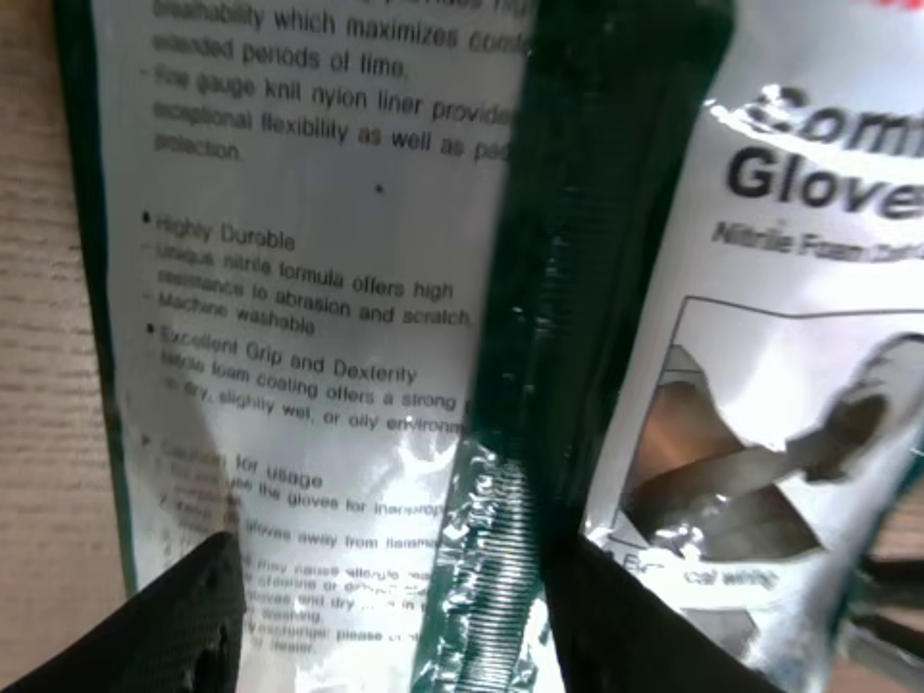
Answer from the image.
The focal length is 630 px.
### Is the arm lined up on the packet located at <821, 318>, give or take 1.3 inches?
no

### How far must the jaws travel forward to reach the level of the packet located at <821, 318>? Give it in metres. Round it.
About 0.01 metres along the axis.

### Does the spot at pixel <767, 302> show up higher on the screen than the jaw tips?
Yes.

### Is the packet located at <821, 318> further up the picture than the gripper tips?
Yes.

